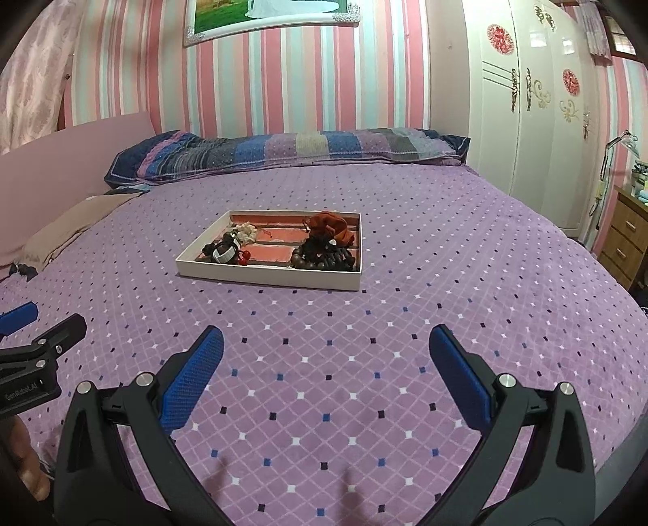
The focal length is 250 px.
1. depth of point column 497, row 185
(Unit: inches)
From the viewpoint of this photo, point column 497, row 185 is 49.7 inches away.
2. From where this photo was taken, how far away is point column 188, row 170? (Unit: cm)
Seen from the camera, point column 188, row 170 lies at a depth of 116.8 centimeters.
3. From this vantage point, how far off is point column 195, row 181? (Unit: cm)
Looking through the camera, point column 195, row 181 is about 111.9 centimeters away.
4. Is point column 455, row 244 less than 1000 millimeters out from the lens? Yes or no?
yes
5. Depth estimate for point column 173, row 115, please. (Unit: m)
From the viewpoint of this photo, point column 173, row 115 is 1.537 meters away.
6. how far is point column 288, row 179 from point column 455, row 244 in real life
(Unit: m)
The distance separating point column 455, row 244 and point column 288, row 179 is roughly 0.719 meters.
